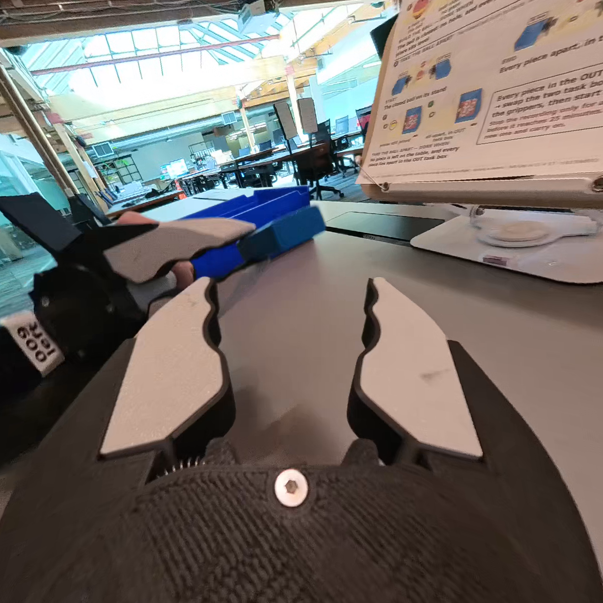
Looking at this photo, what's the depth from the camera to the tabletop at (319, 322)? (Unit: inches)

12.6

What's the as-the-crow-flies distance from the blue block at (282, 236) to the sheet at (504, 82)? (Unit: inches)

11.1

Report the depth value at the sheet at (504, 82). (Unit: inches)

10.0

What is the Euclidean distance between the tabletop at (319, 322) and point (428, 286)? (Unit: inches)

5.3

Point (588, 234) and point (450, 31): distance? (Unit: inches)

10.7

